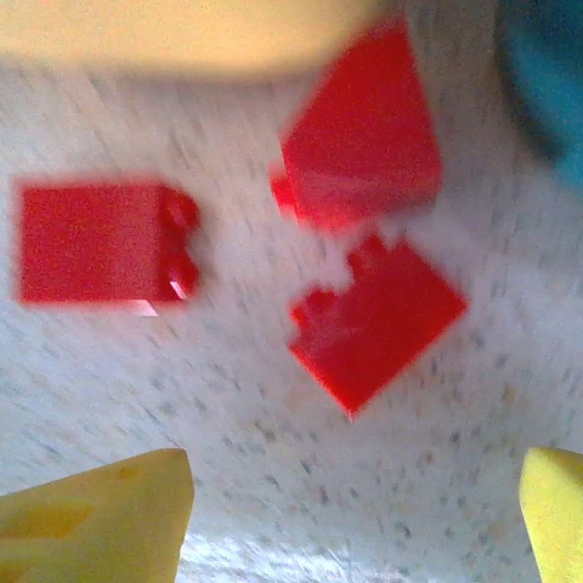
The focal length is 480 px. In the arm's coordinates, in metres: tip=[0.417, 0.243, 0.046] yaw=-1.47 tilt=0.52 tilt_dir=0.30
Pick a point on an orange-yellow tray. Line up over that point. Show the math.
Orange-yellow tray: at (165, 29)
Going straight down, the gripper lands at: (367, 437)
Error right in the picture ≈ -0.034 m
Error up in the picture ≈ 0.086 m
Picture right, in the arm's axes = (cos(yaw), sin(yaw)) = (cos(-1.47), sin(-1.47)) = (0.101, -0.995)
Picture up, in the arm's axes = (-sin(yaw), cos(yaw)) = (0.995, 0.101)
Move = error right × picture right + error up × picture up = -0.034 × (0.101, -0.995) + 0.086 × (0.995, 0.101) = (0.082, 0.043) m
New position = tip + move = (0.417, 0.243) + (0.082, 0.043) = (0.499, 0.286) m
Distance to move = √(0.082² + 0.043²) = 0.093 m
Lined up before the move (within 0.02 m)? 0.093 ≥ 0.02, so no
